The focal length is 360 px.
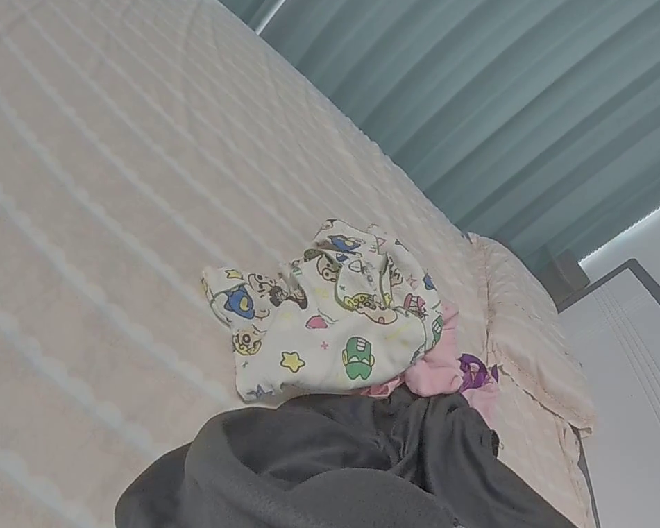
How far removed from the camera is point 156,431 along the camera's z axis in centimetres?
27.5

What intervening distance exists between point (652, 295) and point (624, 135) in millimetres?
778

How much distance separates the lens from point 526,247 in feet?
5.139

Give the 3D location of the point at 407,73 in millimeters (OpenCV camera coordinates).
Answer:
(280, -811, 1460)

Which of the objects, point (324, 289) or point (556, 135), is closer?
point (324, 289)

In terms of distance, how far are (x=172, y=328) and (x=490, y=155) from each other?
1.479 meters

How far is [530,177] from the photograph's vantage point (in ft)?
4.692

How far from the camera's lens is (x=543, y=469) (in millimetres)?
566

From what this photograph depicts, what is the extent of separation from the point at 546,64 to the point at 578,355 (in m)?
1.166

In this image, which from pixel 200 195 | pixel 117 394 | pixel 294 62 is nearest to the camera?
pixel 117 394

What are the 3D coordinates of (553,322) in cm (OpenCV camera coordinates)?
(72.5, 17.2, 101.9)

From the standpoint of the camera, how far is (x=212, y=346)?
14.37 inches

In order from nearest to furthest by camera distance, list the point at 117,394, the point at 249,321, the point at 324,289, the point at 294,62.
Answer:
the point at 117,394 → the point at 249,321 → the point at 324,289 → the point at 294,62

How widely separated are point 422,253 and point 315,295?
49.8 centimetres

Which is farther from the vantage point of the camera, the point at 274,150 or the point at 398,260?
the point at 274,150

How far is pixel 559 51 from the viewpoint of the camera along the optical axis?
119.1cm

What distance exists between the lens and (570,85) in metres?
1.222

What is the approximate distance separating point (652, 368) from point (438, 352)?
739 mm

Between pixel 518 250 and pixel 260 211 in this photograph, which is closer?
pixel 260 211

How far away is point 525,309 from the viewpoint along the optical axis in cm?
85.1

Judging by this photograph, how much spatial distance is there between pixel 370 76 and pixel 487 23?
1.716ft

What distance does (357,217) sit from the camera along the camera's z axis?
78.0 centimetres

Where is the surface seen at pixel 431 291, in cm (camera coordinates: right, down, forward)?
(13.5, 3.5, 47.6)
